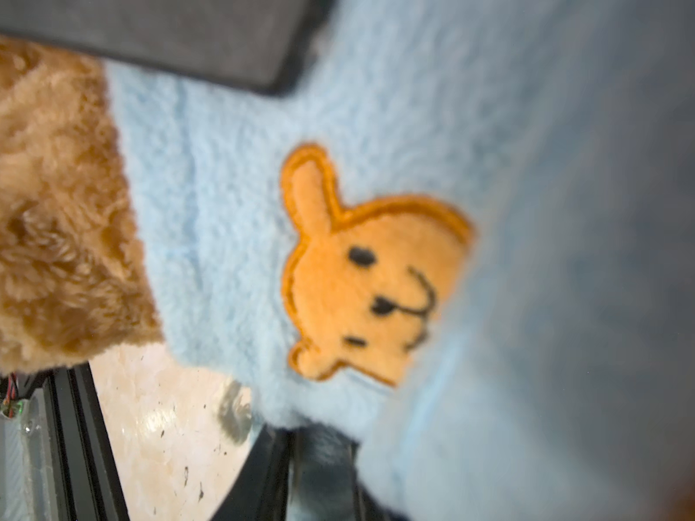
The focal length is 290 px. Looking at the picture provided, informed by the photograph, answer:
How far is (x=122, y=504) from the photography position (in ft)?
0.56

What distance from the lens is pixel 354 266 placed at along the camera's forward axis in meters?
0.05

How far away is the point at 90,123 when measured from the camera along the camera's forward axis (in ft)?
0.18

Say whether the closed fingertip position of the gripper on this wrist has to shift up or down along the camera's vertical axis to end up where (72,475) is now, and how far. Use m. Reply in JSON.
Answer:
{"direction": "down", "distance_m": 0.101}

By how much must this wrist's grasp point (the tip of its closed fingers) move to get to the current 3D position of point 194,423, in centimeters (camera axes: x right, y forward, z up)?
(-7.6, 6.5, -4.0)

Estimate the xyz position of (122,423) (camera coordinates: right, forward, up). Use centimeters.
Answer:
(-15.5, 19.0, -10.5)

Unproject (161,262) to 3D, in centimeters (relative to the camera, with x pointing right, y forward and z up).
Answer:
(-3.9, 5.8, 0.0)

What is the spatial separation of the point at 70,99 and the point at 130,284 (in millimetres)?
39

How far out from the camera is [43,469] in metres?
0.21

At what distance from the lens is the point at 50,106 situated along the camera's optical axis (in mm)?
55

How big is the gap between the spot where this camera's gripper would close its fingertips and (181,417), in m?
0.12

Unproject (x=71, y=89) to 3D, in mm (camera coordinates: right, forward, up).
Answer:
(-58, 54, 34)

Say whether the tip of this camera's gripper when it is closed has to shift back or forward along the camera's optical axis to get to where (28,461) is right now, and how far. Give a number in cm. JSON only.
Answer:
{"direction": "forward", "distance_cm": 13.1}

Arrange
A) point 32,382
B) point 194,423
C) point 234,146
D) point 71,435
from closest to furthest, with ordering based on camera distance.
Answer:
1. point 234,146
2. point 194,423
3. point 71,435
4. point 32,382

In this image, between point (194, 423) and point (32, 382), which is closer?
point (194, 423)

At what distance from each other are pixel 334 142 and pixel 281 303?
0.094 ft

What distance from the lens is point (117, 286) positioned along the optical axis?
6.6 cm

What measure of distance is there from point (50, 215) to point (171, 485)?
16.3cm

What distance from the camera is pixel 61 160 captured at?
2.21 inches

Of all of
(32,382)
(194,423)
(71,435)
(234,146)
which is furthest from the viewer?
(32,382)

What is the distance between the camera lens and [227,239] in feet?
0.18

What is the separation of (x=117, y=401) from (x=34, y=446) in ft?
0.39

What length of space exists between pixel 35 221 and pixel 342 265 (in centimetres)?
7.1

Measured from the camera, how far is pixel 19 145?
5.7 centimetres

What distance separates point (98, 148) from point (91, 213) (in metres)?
0.01

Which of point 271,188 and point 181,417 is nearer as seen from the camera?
point 271,188

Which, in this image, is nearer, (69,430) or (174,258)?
(174,258)
